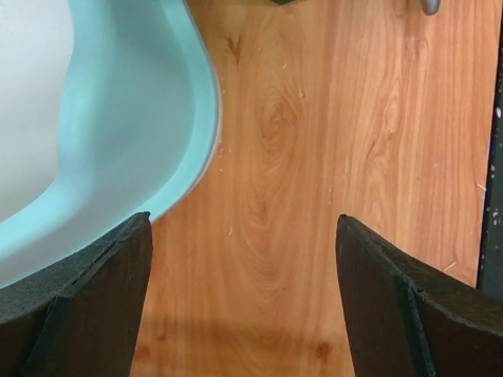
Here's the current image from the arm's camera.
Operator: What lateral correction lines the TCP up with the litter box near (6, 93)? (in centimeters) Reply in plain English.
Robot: 21.7cm left, more or less.
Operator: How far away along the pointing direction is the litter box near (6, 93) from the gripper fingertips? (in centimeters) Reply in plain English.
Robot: About 23.2cm.
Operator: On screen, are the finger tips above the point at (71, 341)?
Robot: Yes.
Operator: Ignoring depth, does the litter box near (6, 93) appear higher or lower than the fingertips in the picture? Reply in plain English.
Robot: The litter box near (6, 93) is higher in the picture.
